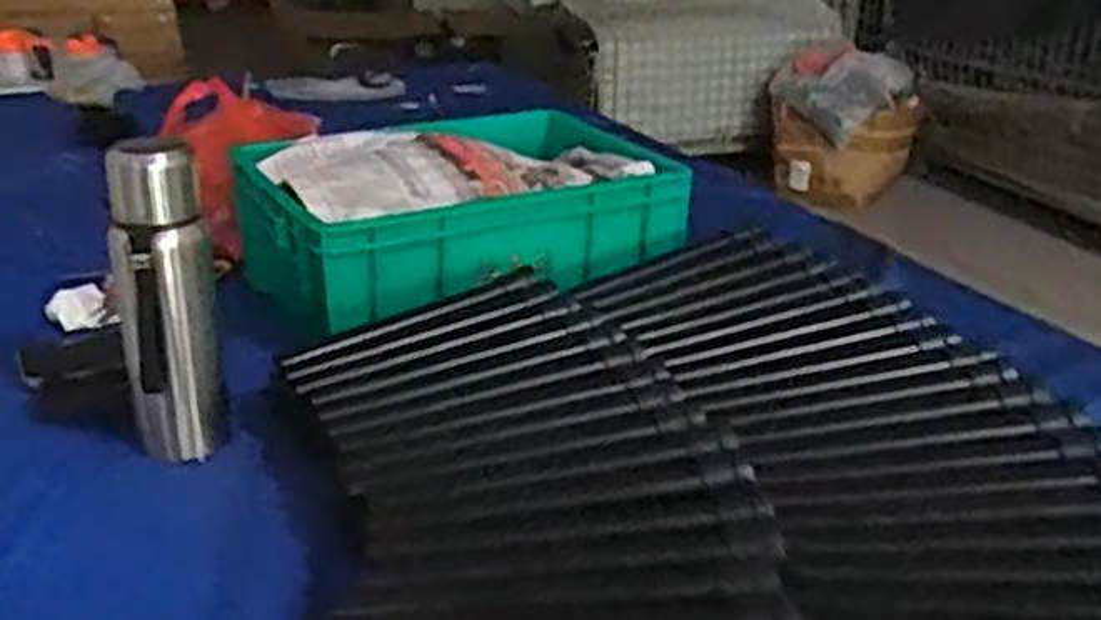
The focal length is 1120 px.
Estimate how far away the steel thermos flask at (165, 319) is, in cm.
84.0
